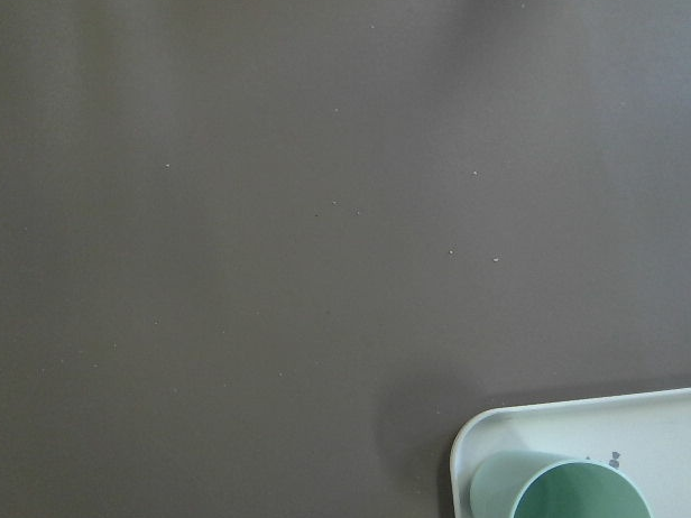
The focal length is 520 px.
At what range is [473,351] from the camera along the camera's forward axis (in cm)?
34.0

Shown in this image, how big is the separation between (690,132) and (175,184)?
1.224 feet

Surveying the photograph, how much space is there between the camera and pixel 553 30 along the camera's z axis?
1.273 ft

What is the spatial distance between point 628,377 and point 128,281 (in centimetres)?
33.3

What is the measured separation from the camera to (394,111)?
0.362m

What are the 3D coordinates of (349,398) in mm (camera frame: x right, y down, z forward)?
(2, 88, 326)

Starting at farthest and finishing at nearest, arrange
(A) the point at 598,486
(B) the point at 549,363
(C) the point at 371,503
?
(B) the point at 549,363 → (C) the point at 371,503 → (A) the point at 598,486

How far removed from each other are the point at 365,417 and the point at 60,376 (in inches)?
7.27

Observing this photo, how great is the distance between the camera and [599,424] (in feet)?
1.115

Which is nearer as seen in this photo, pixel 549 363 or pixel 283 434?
pixel 283 434

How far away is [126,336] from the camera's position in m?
0.318

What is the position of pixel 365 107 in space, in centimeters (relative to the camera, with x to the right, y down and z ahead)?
(1.4, -10.5, 36.1)

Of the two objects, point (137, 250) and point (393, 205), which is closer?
point (137, 250)

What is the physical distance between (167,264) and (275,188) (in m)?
0.083

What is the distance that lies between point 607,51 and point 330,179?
235 millimetres

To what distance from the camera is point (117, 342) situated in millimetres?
317

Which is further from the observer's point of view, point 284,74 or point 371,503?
point 284,74

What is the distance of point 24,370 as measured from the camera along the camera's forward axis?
30.8 centimetres

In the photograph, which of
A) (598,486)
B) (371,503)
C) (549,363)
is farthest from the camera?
(549,363)

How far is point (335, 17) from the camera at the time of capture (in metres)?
0.370

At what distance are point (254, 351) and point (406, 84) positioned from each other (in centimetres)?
21.0

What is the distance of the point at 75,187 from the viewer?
0.330m

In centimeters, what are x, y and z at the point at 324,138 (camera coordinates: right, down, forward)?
(-1.4, -8.1, 35.3)
